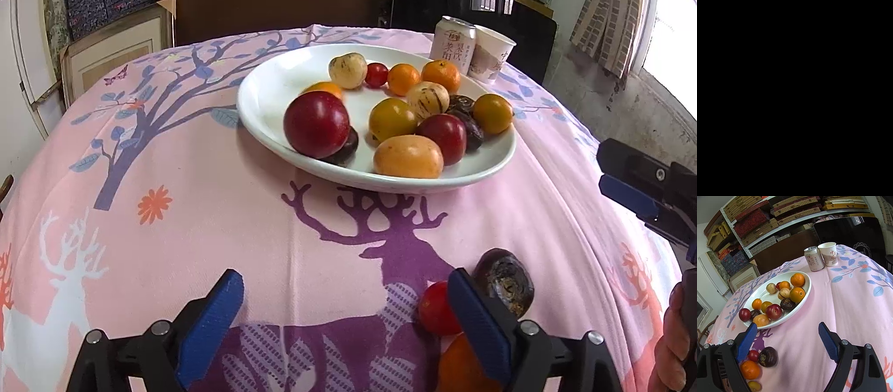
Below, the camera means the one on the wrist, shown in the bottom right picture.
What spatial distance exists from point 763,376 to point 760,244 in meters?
1.302

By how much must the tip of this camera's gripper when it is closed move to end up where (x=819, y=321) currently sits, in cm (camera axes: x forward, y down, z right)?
(6.0, 1.4, 6.1)

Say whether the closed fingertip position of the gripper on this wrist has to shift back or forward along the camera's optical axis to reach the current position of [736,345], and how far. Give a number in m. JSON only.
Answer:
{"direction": "back", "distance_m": 0.066}

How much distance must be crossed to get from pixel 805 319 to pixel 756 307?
0.168 meters

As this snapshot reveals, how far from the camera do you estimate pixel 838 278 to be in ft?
0.849

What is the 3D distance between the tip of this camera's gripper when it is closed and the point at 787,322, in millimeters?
98

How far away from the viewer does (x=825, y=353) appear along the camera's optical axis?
0.128 meters

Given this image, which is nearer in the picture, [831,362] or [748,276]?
[831,362]

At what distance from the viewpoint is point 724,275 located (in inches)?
49.76

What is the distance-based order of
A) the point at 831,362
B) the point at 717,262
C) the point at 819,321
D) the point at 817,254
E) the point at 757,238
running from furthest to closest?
the point at 717,262 > the point at 757,238 > the point at 817,254 > the point at 819,321 > the point at 831,362

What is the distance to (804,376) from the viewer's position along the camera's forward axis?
10.8 cm

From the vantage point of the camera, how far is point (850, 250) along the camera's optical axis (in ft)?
1.172

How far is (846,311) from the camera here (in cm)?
17.1

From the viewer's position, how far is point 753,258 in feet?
3.645

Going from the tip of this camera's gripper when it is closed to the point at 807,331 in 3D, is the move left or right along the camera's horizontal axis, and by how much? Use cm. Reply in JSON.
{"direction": "right", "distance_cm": 3.5}

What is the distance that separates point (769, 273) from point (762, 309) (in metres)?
0.379

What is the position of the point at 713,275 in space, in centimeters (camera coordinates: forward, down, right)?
(104.6, -32.9, -129.5)

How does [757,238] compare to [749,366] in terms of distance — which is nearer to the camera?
[749,366]

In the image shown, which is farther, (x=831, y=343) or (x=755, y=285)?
(x=755, y=285)

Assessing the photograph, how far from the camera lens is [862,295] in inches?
6.77

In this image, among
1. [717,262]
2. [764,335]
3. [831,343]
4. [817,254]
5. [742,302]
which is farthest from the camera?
[717,262]

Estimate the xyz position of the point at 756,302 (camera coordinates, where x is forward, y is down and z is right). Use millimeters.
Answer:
(281, 28, -125)

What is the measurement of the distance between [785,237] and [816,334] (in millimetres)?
1153

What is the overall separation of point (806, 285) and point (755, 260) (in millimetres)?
1093

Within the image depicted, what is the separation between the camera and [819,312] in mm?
203

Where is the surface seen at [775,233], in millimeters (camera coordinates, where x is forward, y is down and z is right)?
(1046, -829, -245)

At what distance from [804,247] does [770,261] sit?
0.461 meters
